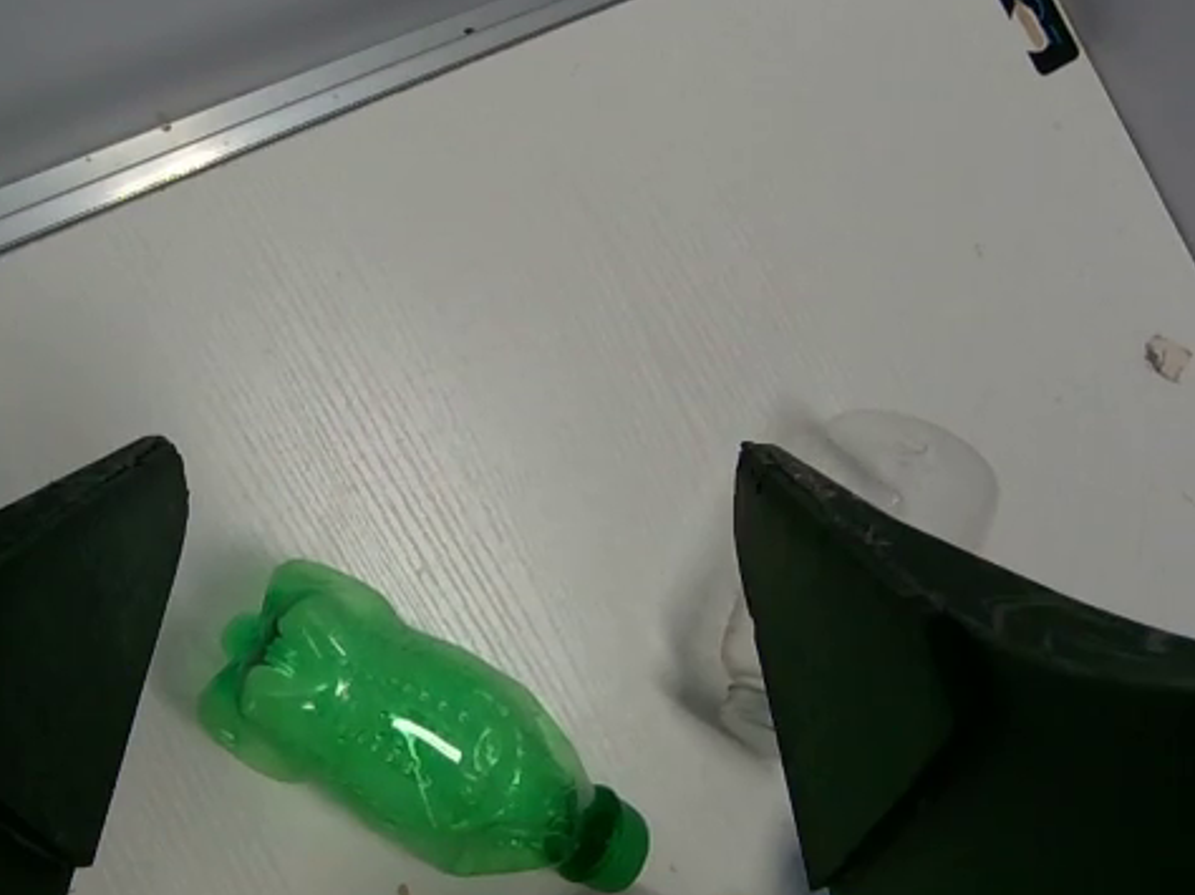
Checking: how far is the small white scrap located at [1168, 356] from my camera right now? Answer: Around 49.2 cm.
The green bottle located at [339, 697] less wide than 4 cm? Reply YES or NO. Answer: NO.
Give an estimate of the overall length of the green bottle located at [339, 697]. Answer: Around 15.8 cm.
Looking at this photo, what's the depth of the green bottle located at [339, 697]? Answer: Around 28.1 cm.
